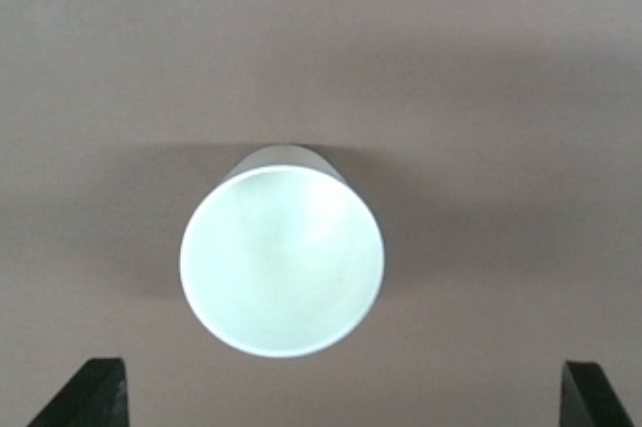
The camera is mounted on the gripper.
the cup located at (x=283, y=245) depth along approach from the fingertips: 0.19 m.
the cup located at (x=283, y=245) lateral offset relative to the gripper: 0.04 m to the left.
